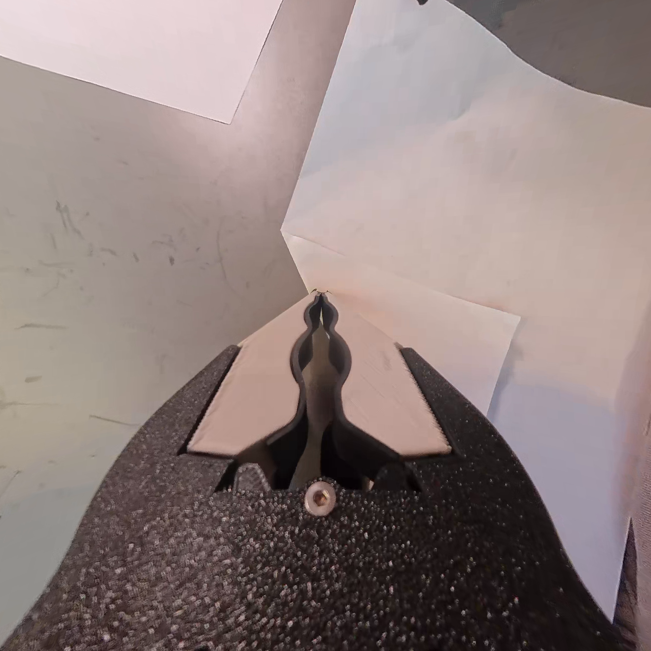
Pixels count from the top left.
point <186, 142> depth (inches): 6.6
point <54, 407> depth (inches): 5.9
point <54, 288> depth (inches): 6.2
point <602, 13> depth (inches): 6.8
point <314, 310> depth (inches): 5.0
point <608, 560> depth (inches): 5.3
